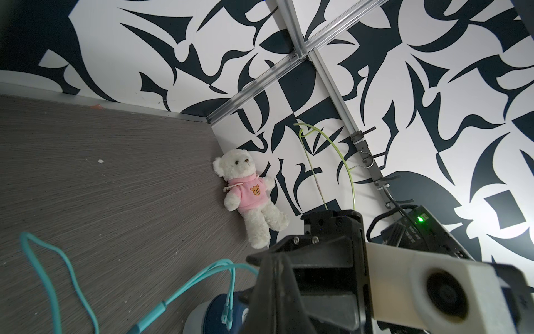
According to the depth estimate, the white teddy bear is 24 inches from the camera.
